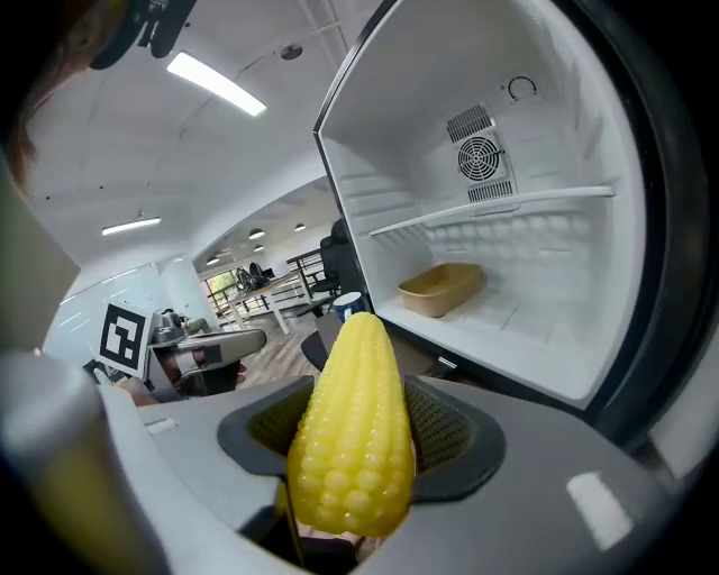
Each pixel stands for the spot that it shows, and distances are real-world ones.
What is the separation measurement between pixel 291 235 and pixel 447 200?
4.571 meters

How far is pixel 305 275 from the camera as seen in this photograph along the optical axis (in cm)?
325.5

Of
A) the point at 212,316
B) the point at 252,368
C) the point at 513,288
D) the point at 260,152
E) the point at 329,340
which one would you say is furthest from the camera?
the point at 212,316

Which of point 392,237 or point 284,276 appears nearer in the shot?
point 392,237

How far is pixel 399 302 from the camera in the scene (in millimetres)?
377

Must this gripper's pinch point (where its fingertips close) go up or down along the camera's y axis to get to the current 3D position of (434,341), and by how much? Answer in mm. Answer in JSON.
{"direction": "down", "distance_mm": 27}

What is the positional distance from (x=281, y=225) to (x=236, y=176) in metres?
1.713

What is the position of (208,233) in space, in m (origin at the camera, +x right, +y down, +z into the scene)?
(-3.211, -1.208, 2.778)

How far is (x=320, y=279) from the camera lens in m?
3.245

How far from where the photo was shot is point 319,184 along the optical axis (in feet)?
9.673

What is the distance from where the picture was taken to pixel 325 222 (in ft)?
13.327

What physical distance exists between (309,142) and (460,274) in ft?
10.978

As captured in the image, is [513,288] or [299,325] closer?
[513,288]

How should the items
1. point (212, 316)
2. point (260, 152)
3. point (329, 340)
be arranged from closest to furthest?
point (329, 340) → point (260, 152) → point (212, 316)

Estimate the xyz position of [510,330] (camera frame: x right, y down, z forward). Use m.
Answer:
(0.210, 0.057, 0.187)

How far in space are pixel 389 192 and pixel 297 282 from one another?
3.596 metres

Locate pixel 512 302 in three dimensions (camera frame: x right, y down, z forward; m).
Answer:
(0.266, 0.022, 0.236)

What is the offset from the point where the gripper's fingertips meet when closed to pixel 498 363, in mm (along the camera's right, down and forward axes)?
(169, 33, 51)

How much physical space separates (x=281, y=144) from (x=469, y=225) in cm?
351.7

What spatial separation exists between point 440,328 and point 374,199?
0.950 ft

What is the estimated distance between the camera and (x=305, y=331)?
233.3cm

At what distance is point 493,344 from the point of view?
0.602ft

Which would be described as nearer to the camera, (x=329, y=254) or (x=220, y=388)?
(x=220, y=388)

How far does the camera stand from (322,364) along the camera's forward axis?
856 mm

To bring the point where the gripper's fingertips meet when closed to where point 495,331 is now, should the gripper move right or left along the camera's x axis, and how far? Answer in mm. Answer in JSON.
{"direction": "right", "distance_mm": 199}

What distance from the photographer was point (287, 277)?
8.555ft

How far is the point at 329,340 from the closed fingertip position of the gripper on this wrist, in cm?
36.0
